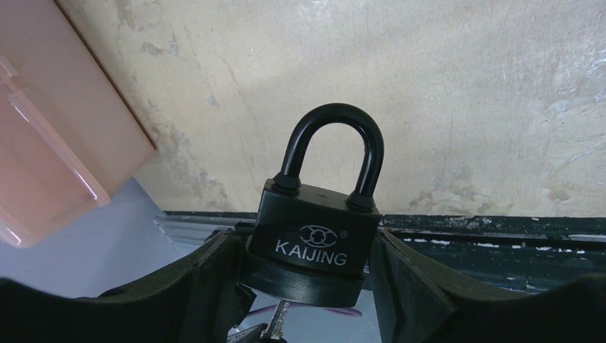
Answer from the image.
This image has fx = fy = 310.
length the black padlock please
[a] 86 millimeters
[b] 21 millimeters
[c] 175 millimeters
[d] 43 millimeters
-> [a] 86 millimeters
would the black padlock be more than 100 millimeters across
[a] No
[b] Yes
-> [a] No
